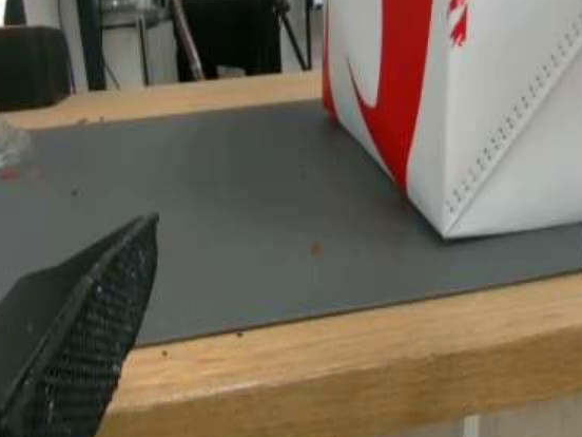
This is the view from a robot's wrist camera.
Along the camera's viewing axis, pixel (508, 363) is 6.2 inches out.
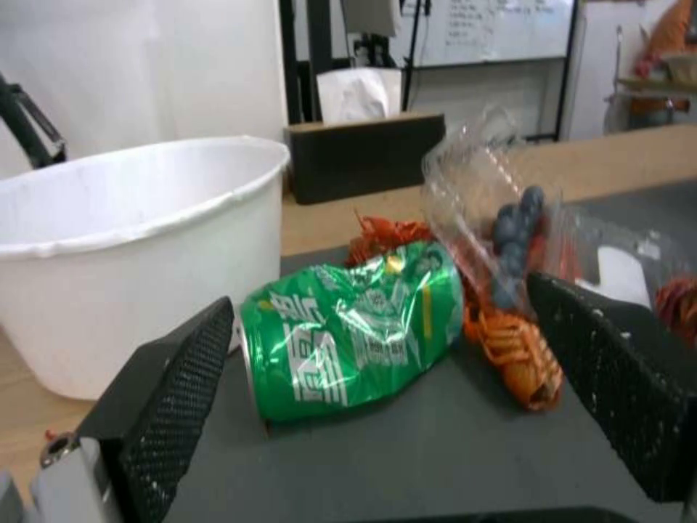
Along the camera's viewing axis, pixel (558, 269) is 10.4 inches out.
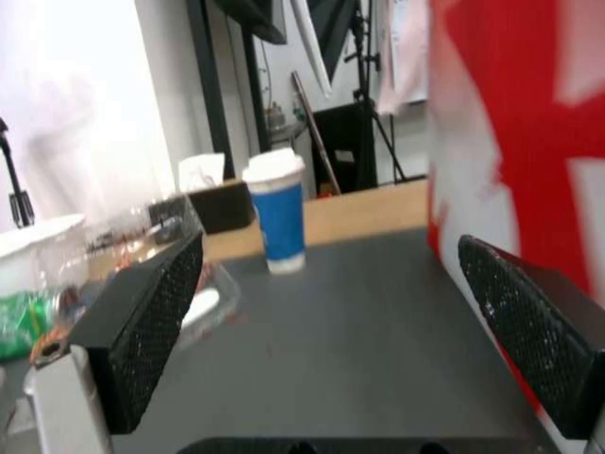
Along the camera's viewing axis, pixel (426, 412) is 8.9 inches out.
